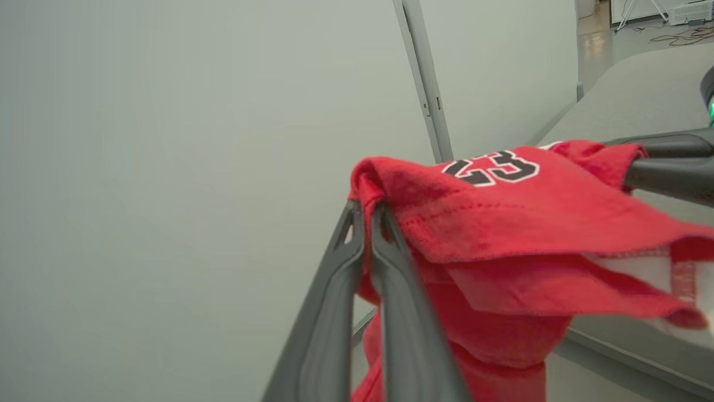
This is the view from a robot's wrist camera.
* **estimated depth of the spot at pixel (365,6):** 22.8 inches
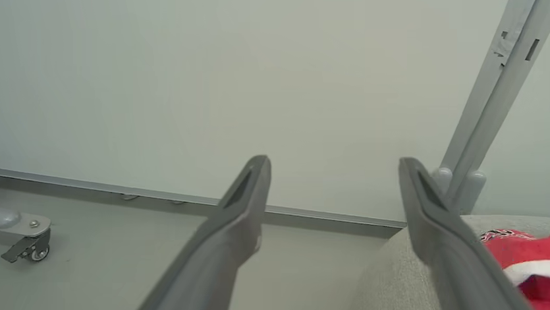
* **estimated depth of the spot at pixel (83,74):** 23.0 inches
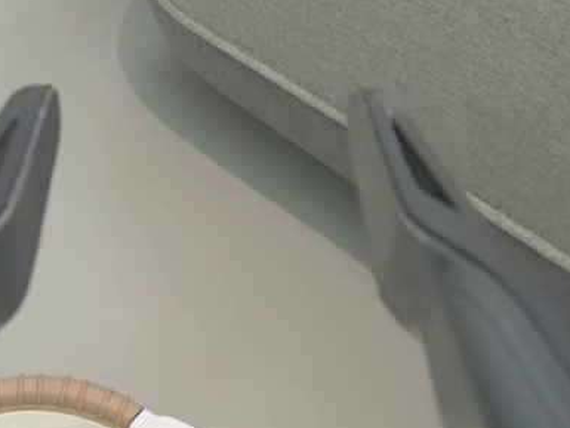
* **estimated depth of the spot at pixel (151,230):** 18.6 inches
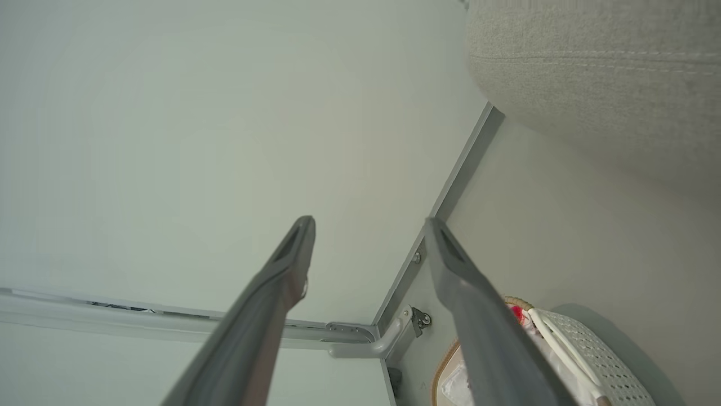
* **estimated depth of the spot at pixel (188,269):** 28.6 inches
